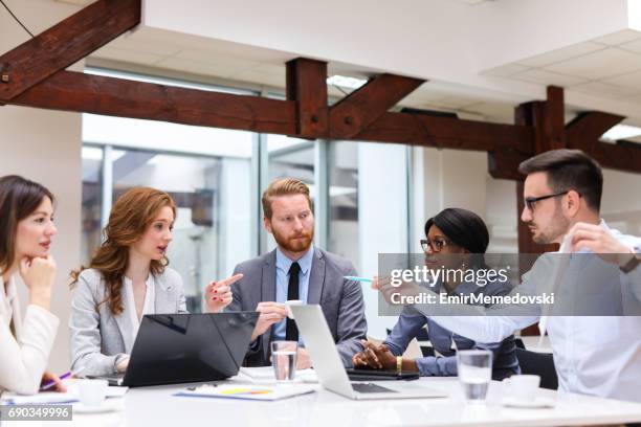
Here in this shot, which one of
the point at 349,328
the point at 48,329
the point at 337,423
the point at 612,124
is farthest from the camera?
the point at 612,124

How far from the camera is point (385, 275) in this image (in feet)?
8.32

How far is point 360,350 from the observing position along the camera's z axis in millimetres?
3256

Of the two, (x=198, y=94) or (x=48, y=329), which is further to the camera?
(x=198, y=94)

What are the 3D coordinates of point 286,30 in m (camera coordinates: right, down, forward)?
(-0.23, -1.26, 5.36)

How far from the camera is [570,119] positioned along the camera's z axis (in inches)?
316

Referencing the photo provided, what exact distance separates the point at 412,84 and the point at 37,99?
280cm

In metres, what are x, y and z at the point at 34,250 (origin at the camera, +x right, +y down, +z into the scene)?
(-0.92, 0.12, 2.51)

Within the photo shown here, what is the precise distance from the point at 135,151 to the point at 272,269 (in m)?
4.68

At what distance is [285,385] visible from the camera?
7.64 ft

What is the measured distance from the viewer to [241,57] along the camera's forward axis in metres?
5.49

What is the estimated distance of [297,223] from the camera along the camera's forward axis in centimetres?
353

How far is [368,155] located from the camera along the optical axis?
8281 mm

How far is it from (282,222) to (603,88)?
4.34 m

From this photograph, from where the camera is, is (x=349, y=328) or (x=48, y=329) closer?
(x=48, y=329)

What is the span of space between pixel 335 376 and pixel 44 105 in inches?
124

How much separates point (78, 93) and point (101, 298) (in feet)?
6.95

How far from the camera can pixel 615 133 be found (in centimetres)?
845

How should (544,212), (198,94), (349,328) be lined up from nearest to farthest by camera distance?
(544,212)
(349,328)
(198,94)

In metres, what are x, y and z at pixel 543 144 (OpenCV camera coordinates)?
(1.93, -0.59, 6.75)

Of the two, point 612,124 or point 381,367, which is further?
point 612,124

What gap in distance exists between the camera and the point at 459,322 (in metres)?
2.80

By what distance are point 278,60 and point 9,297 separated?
3508mm
